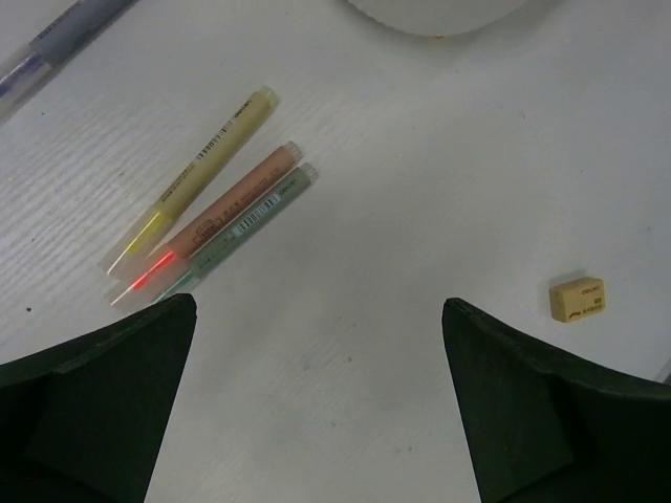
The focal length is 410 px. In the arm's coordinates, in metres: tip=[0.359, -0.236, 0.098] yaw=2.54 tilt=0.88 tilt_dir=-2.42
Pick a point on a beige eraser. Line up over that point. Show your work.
Beige eraser: at (577, 299)
Where the gripper would land: (281, 284)
Error right in the picture: about 0.189 m
Error up in the picture: about -0.014 m
Picture right, in the arm's axes = (cos(yaw), sin(yaw)) = (cos(2.54), sin(2.54)) = (-0.824, 0.566)
Picture up, in the arm's axes = (-sin(yaw), cos(yaw)) = (-0.566, -0.824)
Move = error right * picture right + error up * picture up = 0.189 * (-0.824, 0.566) + (-0.014) * (-0.566, -0.824) = (-0.148, 0.119) m
New position = tip + move = (0.359, -0.236) + (-0.148, 0.119) = (0.211, -0.117) m
Length of the move = sqrt((-0.148)^2 + 0.119^2) = 0.190 m
Lined up before the move (within 0.02 m)? 0.190 >= 0.02, so no
